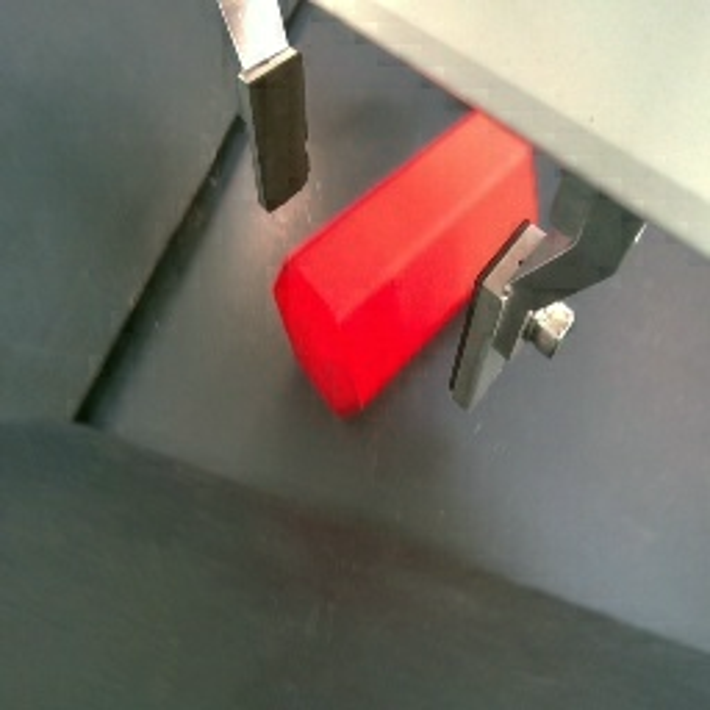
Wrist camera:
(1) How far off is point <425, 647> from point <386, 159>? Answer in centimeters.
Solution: About 19.1cm apart.
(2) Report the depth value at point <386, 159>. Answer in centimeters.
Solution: Looks like 23.6cm.
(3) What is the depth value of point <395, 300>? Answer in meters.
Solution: About 0.141m from the camera.
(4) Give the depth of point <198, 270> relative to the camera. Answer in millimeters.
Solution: Around 200mm.
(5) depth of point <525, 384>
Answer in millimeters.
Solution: 173mm or so.
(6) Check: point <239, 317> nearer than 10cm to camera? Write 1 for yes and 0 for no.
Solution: 0
